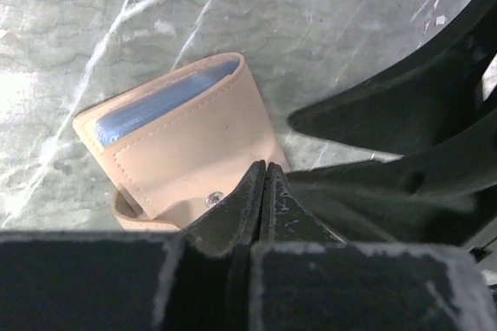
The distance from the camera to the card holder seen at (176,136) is 17.6 cm.
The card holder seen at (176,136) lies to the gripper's left.
